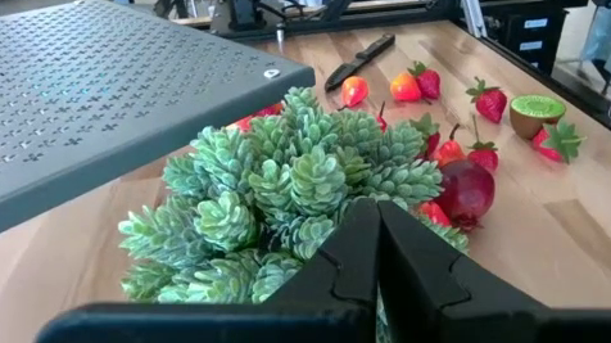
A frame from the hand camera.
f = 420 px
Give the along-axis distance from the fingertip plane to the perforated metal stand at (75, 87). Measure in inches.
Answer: 5.8 inches.
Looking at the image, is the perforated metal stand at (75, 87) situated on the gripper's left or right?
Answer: Left.
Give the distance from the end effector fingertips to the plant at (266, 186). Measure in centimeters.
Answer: 6.8 centimeters.
